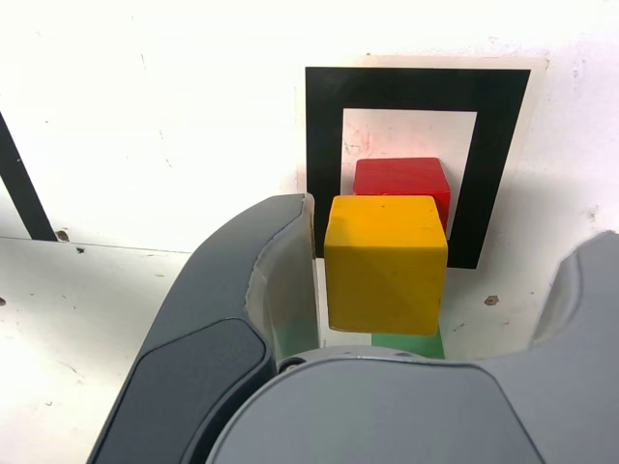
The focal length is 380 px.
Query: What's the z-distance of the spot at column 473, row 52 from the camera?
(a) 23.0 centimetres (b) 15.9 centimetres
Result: b
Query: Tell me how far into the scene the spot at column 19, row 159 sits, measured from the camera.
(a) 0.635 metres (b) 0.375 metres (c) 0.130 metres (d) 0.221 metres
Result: d
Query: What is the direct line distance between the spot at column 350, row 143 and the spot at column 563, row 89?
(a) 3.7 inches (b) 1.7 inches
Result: a
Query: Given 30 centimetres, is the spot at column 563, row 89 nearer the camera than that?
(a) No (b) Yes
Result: b
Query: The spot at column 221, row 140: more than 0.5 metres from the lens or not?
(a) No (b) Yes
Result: a
